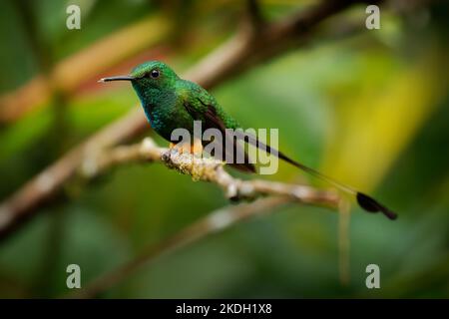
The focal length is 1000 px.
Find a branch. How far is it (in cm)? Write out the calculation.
Position in the image: (205, 173)
Edge pixels: (89, 158), (338, 201)
Span in pixels = √((338 − 89)² + (201 − 158)²) = 253 px
Actual span ≈ 9.8 cm
Depth = focal length × actual span ÷ span in pixels = 1000 × 9.8 ÷ 253 = 38.7 cm
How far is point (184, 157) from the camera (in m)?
0.383
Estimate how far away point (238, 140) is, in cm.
39.7
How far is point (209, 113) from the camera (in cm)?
40.3
